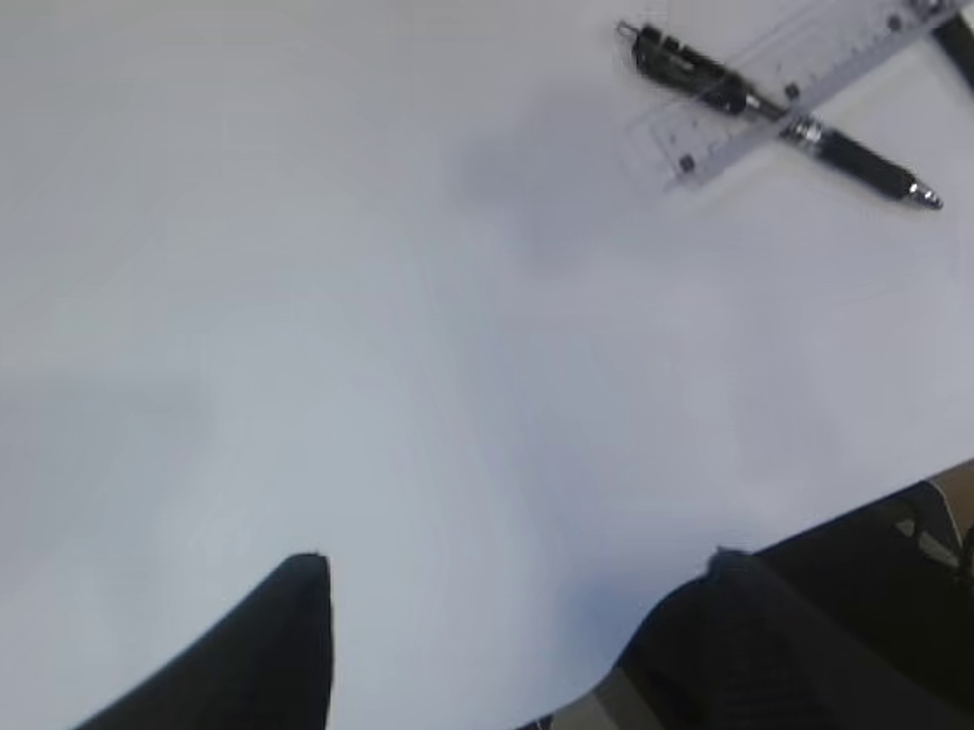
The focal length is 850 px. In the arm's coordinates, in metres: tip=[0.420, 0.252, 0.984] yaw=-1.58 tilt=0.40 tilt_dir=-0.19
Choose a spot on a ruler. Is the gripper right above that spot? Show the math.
Ruler: pixel (797, 70)
Going straight down, the gripper lands at: (467, 484)
Gap right in the picture ≈ 0.130 m
Gap up in the picture ≈ 0.168 m
Picture right, in the arm's axes = (cos(yaw), sin(yaw)) = (cos(-1.58), sin(-1.58)) = (-0.009, -1.000)
Picture up, in the arm's axes = (-sin(yaw), cos(yaw)) = (1.000, -0.009)
Move = gap right × picture right + gap up × picture up = 0.130 × (-0.009, -1.000) + 0.168 × (1.000, -0.009) = (0.167, -0.132) m
Target = tip + move = (0.420, 0.252) + (0.167, -0.132) = (0.587, 0.120) m
Distance to move = √(0.167² + (-0.132)²) = 0.213 m
Lined up (within 0.02 m)? 0.213 ≥ 0.02, so no
